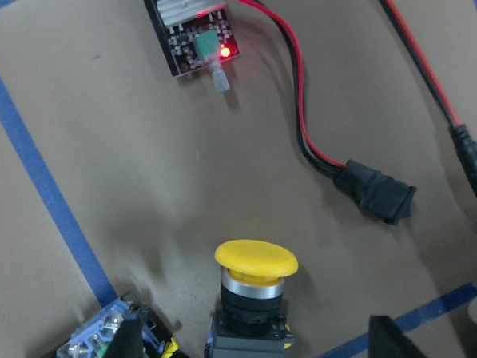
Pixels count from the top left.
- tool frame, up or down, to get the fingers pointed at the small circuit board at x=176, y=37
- Up.
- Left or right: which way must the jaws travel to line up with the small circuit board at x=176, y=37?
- Left.
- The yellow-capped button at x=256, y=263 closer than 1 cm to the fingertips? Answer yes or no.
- No.
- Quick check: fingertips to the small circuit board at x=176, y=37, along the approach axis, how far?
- 3.1 cm.
